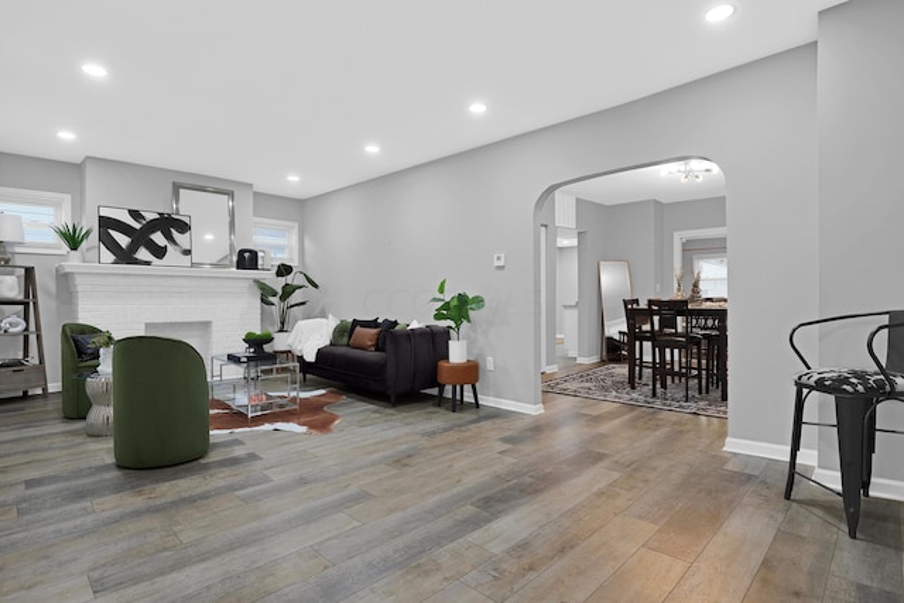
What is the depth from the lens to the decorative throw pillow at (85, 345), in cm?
425.8
